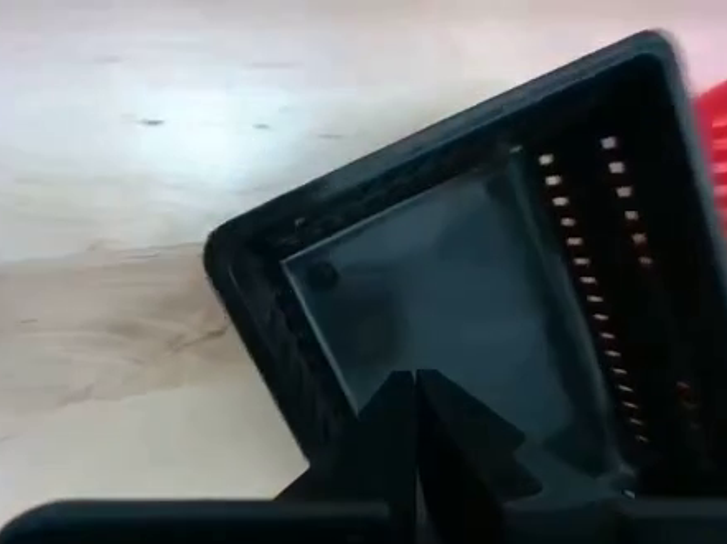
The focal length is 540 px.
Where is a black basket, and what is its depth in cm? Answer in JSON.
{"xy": [501, 256], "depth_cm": 17.9}
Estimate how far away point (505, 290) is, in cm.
18.1
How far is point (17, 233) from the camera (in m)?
0.147
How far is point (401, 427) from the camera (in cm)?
7.8
